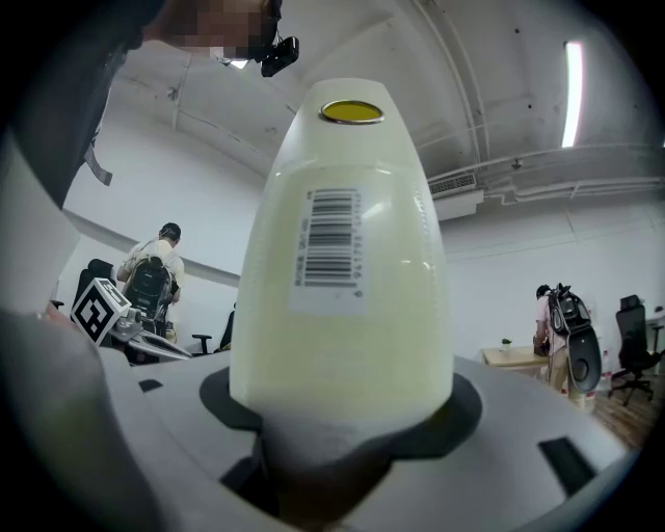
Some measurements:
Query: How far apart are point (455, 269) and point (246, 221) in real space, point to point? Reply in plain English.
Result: That's roughly 10.6ft.
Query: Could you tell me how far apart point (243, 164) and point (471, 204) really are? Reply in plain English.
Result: They're about 11.5ft apart.
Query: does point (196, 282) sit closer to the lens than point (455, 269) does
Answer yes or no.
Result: yes
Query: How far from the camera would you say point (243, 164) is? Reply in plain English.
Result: Close to 6.3ft.
